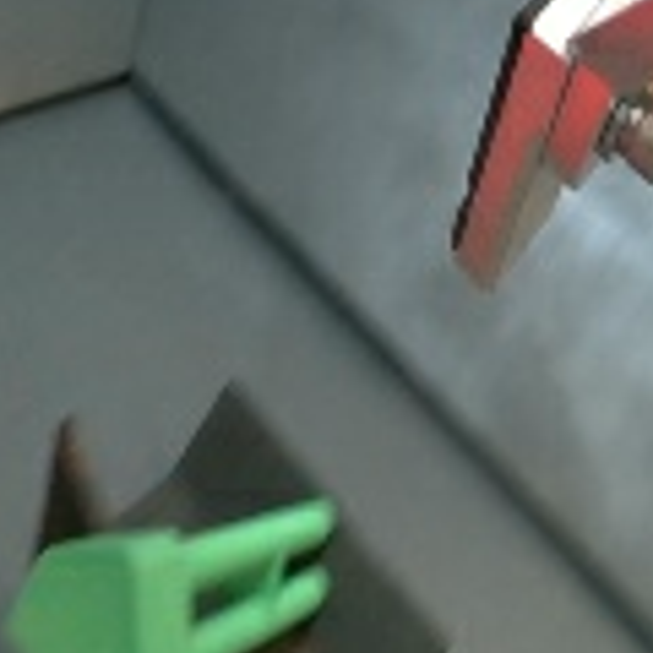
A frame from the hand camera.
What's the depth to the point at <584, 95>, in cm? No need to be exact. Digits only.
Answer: 11
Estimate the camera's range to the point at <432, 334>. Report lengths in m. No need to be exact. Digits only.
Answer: 0.47
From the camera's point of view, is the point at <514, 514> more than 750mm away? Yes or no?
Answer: no
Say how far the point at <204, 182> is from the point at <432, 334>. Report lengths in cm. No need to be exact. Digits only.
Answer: 16
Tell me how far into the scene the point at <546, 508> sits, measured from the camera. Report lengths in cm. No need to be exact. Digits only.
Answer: 45
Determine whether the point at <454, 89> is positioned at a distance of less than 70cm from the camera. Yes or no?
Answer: yes
